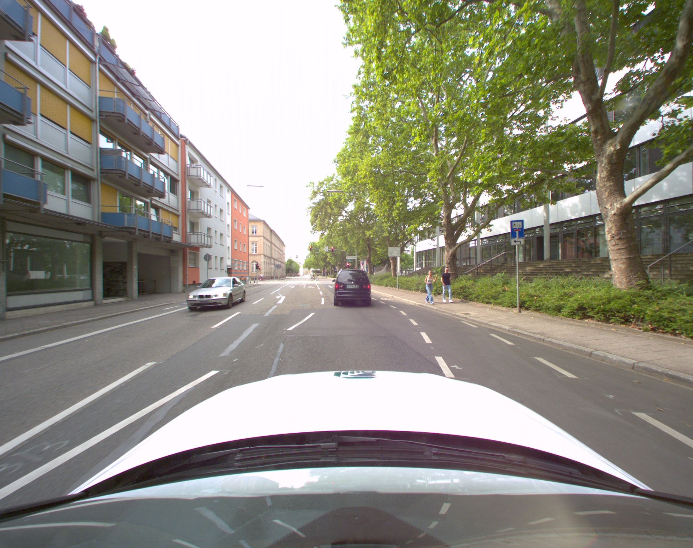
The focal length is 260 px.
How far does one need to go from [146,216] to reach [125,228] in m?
4.31

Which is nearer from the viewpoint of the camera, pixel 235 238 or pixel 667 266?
pixel 667 266

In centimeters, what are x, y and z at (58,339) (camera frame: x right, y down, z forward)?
(-753, 169, 666)

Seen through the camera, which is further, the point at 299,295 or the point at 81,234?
the point at 299,295

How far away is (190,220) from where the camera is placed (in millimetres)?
22539

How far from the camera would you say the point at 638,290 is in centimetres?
649

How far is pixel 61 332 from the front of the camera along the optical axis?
7.46 m

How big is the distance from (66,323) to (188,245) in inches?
486

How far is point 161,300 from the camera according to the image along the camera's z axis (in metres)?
15.7

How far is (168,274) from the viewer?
20.1 metres

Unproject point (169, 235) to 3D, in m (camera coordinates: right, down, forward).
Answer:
(-11.47, -2.31, 16.35)

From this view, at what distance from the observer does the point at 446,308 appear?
10904mm

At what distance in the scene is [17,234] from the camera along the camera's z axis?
9.12m

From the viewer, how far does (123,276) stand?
584 inches

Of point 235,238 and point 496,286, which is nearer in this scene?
point 496,286

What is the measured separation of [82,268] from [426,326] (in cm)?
1568

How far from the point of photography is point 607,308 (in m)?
6.55

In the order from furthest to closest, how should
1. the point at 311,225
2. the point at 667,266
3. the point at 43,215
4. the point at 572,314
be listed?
the point at 311,225 > the point at 667,266 > the point at 43,215 > the point at 572,314

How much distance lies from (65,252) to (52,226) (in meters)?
2.53

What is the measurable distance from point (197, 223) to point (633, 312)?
27.4 metres

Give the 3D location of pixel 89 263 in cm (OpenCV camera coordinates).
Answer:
(-1240, -40, 1225)

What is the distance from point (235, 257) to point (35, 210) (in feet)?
90.0

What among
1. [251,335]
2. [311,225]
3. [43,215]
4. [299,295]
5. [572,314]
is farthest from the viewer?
[311,225]
